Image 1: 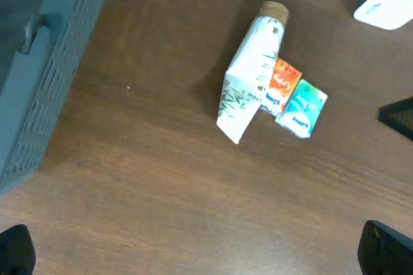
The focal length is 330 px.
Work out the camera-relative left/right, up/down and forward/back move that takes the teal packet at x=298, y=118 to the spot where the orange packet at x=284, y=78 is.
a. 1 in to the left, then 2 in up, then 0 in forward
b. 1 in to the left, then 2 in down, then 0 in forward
a
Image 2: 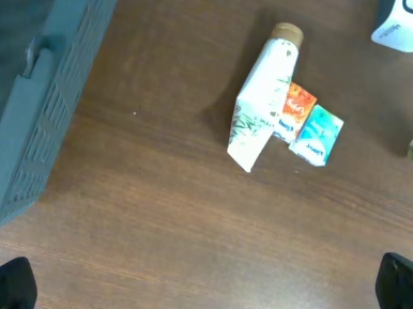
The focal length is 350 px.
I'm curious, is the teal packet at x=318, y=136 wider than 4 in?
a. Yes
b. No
b
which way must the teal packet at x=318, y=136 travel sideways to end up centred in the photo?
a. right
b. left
b
